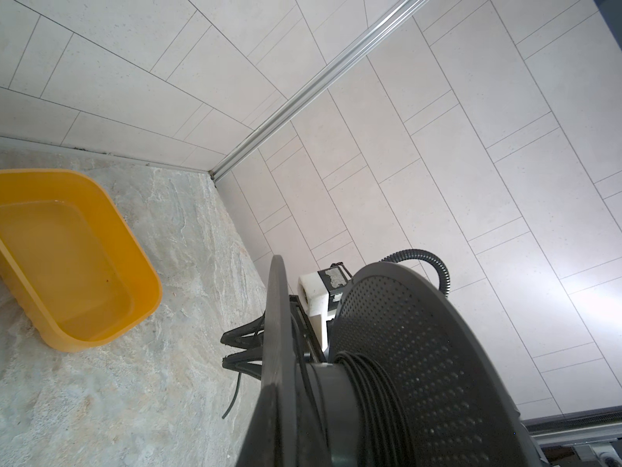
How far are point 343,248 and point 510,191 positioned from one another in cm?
42.5

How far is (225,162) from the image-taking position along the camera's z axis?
87.6cm

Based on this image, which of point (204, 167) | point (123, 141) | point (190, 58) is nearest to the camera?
point (190, 58)

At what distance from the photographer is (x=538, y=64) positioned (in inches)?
26.55

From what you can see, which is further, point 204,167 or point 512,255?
point 204,167

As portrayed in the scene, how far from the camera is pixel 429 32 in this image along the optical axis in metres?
0.71

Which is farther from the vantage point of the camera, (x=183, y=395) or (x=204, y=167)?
(x=204, y=167)

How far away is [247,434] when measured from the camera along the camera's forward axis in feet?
0.21

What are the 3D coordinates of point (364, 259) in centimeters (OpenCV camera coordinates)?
(15.6, 7.7, 81.5)

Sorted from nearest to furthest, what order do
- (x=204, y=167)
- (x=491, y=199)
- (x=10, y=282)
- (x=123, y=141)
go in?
1. (x=10, y=282)
2. (x=123, y=141)
3. (x=491, y=199)
4. (x=204, y=167)

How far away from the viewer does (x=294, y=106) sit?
796 mm

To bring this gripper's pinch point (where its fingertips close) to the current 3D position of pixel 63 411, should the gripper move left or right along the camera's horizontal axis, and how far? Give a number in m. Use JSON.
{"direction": "left", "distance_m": 0.297}

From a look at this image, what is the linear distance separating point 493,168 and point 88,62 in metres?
0.86

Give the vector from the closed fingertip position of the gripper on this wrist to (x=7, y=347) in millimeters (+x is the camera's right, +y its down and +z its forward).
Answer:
(-351, 70, 169)

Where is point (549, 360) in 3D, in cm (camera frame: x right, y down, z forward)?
(59.7, 30.2, 72.8)

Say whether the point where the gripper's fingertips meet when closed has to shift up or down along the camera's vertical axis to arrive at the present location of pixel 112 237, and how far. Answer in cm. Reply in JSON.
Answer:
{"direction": "up", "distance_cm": 4.9}

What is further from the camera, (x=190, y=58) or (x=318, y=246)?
(x=318, y=246)

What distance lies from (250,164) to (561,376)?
39.93 inches

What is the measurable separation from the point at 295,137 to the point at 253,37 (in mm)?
321

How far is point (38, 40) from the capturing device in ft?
1.03

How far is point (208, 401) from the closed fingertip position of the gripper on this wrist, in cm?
47.9

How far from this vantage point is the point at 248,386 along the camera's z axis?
0.57 meters

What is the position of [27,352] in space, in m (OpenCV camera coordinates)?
(-0.353, 0.137, 0.273)

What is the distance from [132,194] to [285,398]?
0.61 meters

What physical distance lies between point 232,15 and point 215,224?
0.46 meters

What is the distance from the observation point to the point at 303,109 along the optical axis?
81.0 centimetres

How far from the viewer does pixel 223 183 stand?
906 mm
